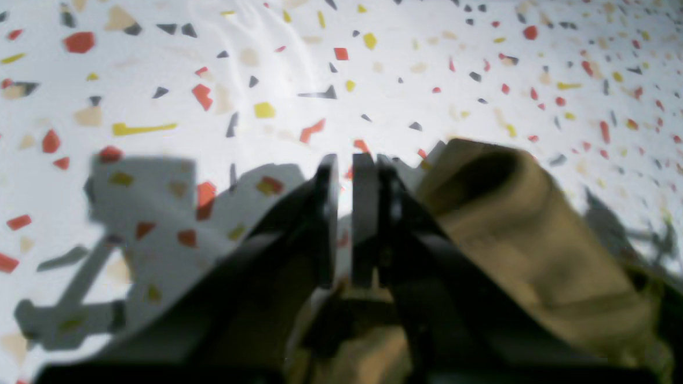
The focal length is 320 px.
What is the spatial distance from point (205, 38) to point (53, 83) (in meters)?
0.070

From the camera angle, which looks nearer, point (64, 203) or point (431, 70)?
point (64, 203)

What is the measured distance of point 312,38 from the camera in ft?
0.605

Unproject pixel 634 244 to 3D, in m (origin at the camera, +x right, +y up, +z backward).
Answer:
(0.228, -0.041, -0.232)

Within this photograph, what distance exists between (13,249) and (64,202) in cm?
2.5

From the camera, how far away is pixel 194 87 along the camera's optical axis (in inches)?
6.30

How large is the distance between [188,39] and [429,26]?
0.485ft

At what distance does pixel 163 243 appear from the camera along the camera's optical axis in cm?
14.4

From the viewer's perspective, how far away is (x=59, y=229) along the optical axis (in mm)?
134

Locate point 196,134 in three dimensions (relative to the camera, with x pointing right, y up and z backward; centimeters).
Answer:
(-6.9, 2.8, -15.5)

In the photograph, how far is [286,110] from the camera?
17.0 cm

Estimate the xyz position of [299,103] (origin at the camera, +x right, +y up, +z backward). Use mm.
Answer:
(-23, 48, -173)

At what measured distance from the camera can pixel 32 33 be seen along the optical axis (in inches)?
5.92

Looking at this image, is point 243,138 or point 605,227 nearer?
point 243,138

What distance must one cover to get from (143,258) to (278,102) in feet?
0.321

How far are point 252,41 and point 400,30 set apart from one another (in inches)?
3.66

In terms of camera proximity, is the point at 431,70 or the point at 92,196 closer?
the point at 92,196

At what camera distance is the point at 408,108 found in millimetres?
191

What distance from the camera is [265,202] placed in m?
0.155

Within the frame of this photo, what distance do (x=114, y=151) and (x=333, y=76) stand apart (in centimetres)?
11.5

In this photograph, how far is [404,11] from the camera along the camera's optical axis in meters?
0.205
